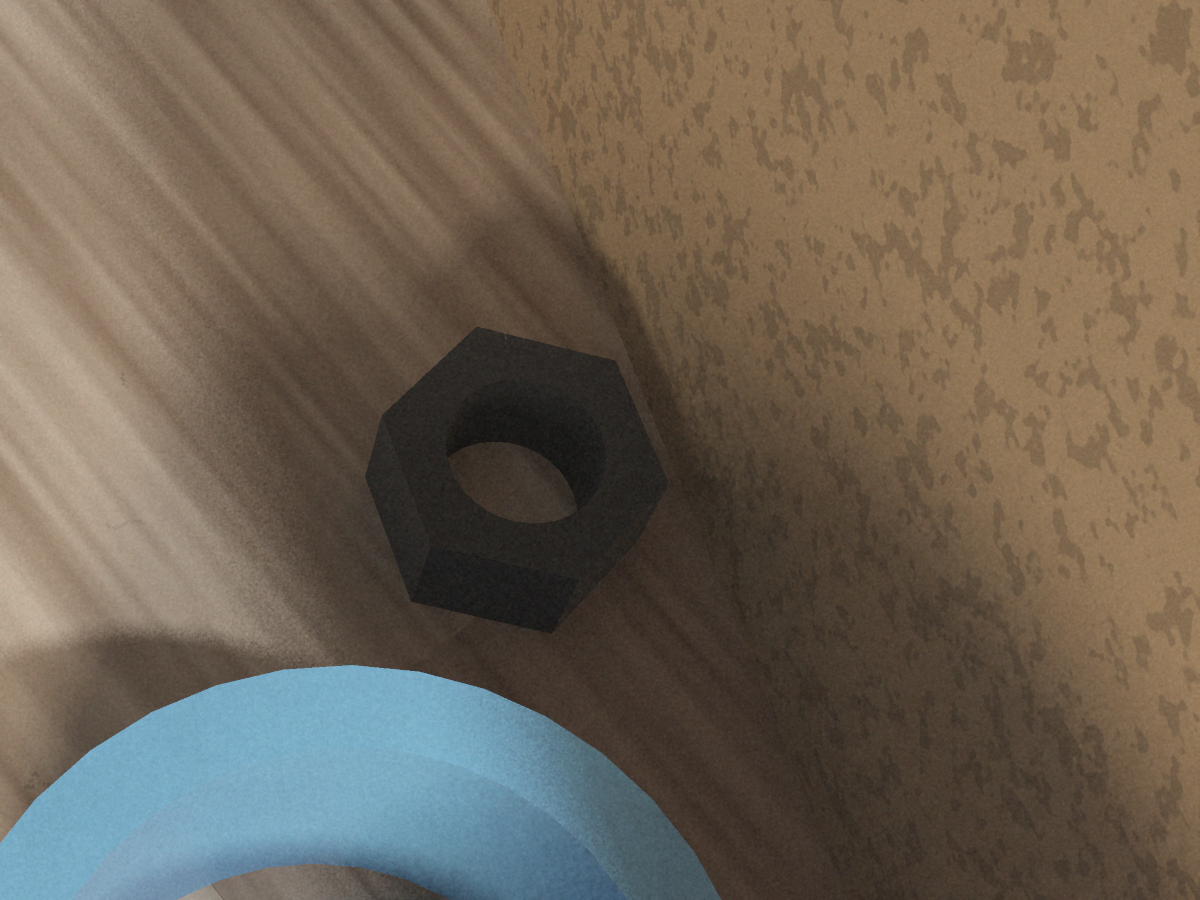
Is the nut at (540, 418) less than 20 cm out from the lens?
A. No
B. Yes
A. No
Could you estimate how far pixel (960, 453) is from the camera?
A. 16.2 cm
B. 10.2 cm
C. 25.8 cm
C. 25.8 cm
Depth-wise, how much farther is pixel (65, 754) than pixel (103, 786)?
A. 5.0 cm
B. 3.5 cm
A. 5.0 cm
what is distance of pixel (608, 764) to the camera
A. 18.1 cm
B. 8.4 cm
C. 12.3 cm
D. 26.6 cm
D. 26.6 cm
